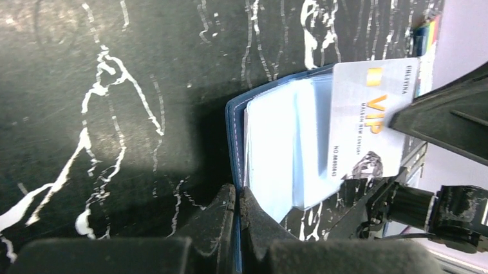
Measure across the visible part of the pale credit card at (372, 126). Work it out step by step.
True size ~ 8.2 cm
Endpoints: (369, 178), (376, 60)
Size in pixels = sqrt((376 - 369)**2 + (178 - 60)**2) = 118 px
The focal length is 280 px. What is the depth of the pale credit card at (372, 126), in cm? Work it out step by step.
Depth = focal length * true size / size in pixels = 280 * 8.2 / 118 = 19.5 cm
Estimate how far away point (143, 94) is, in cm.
11.5
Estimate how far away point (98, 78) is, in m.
0.101
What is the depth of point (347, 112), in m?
0.187
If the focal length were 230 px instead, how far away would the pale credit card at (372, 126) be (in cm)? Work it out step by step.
Depth = focal length * true size / size in pixels = 230 * 8.2 / 118 = 16.0 cm
